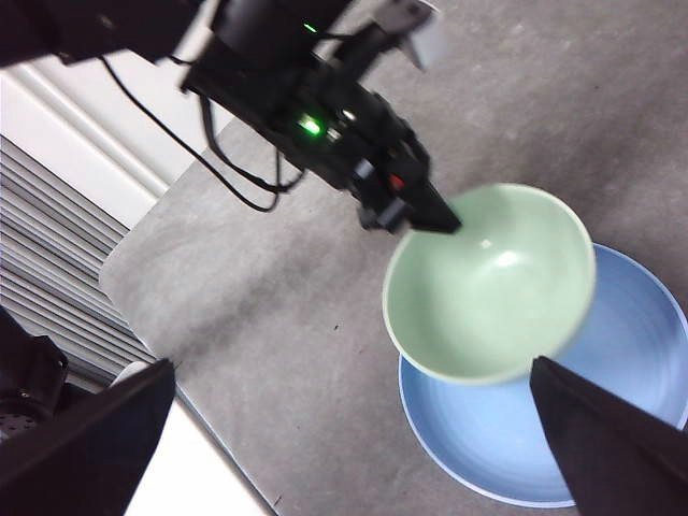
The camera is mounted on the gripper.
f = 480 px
1. Give me the range from the camera to the bowl seen at [489, 282].
Approx. 35.3 cm
2. Need the farther of the plate seen at [624, 376] and the surface at [399, 403] from the camera.
The surface at [399, 403]
3. Which sits further from the lens, the surface at [416, 241] or the surface at [75, 467]?
The surface at [416, 241]
4. How far off is the surface at [397, 374] from the surface at [295, 448]?
Approx. 11.0 cm
5. What depth would a depth sensor at the camera report for the surface at [165, 278]?
Approx. 66.4 cm
